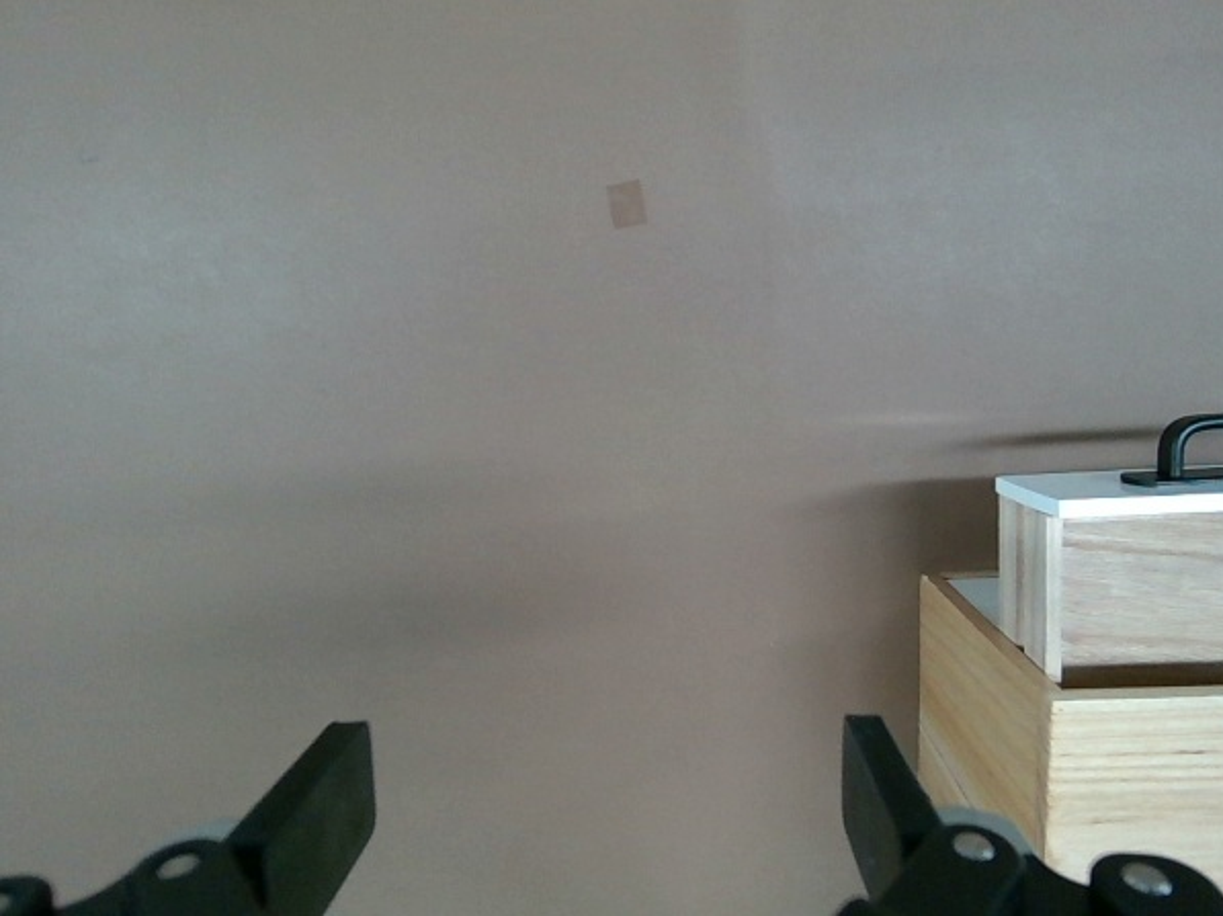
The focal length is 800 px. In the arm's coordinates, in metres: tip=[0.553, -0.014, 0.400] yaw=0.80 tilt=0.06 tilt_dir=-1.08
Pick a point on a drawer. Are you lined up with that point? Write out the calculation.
Drawer: at (1146, 548)
Going straight down, the gripper lands at: (658, 438)
Offset right in the picture ~ 0.250 m
Offset up in the picture ~ -0.033 m
Picture right, in the arm's axes = (cos(yaw), sin(yaw)) = (cos(0.80), sin(0.80)) = (0.697, 0.717)
Picture up, in the arm's axes = (-sin(yaw), cos(yaw)) = (-0.717, 0.697)
Move = offset right * picture right + offset up * picture up = 0.250 * (0.697, 0.717) + (-0.033) * (-0.717, 0.697) = (0.198, 0.156) m
Goal = tip + move = (0.553, -0.014) + (0.198, 0.156) = (0.751, 0.142) m
Distance to move = sqrt(0.198**2 + 0.156**2) = 0.252 m
Lined up (within 0.02 m)? 0.252 >= 0.02, so no
